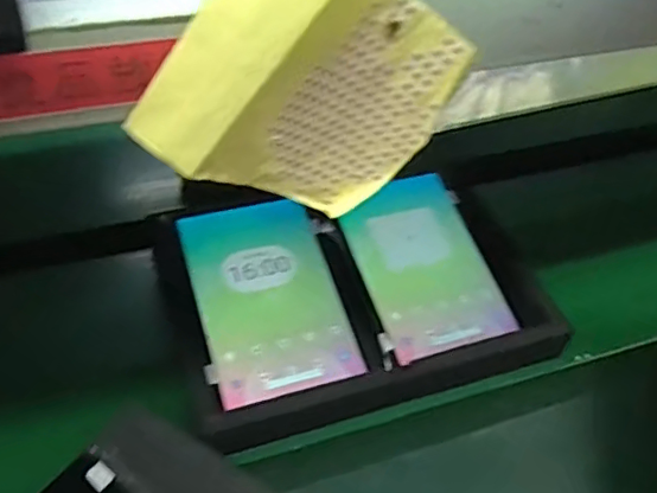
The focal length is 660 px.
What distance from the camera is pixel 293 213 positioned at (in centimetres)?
79.5

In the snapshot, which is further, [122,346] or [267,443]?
[122,346]

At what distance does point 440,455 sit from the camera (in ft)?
2.204

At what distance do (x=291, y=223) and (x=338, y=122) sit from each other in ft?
1.449

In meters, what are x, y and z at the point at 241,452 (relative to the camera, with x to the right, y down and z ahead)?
(-0.082, 0.193, 0.623)

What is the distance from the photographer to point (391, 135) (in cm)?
36.9

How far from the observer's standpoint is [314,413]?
2.111ft

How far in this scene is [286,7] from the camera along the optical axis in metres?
0.270

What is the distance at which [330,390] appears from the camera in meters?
0.643

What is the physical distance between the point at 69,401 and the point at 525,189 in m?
0.658

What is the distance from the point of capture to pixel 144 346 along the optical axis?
2.571 feet

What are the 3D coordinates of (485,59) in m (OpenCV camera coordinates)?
(0.085, -0.102, 0.361)

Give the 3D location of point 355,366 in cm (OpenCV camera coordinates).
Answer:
(2.8, 12.6, 69.4)

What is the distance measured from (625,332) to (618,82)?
14.97 inches

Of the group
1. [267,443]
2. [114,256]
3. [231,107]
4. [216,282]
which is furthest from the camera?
[114,256]

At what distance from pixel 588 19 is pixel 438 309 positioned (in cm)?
42.5

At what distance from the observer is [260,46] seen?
0.915 ft

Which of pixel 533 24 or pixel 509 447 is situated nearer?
pixel 533 24

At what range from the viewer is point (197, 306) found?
0.702 metres

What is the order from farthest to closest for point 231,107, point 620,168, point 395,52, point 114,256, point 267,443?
point 620,168 → point 114,256 → point 267,443 → point 395,52 → point 231,107

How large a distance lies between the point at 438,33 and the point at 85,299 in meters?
0.603

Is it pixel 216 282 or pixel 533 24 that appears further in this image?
pixel 216 282
